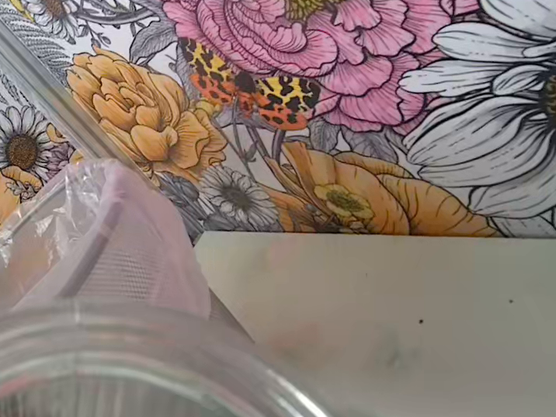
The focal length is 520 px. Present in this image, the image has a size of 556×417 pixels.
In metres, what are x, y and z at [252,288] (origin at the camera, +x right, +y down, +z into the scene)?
(-0.039, 0.094, 0.706)

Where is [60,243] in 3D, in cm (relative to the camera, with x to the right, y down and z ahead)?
(-21.8, 3.6, 50.2)

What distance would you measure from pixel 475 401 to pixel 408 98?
220 millimetres

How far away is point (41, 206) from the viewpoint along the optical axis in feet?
1.636

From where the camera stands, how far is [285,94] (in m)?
0.552

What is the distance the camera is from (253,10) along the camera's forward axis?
484 millimetres

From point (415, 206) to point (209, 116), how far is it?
0.232 m

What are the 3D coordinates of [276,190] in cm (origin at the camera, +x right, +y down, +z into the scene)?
(-0.9, -2.1, 69.8)

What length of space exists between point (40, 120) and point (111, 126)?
0.116 metres

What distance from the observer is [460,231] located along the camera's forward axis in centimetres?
59.8

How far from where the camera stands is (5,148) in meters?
0.717

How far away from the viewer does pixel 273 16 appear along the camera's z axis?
479mm

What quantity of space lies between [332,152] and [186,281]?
10.01 inches

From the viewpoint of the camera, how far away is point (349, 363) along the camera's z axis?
556 mm

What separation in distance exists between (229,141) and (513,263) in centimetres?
29.6

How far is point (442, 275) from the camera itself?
0.565m

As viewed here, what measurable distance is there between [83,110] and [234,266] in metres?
0.320

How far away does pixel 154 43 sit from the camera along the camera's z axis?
57.6cm
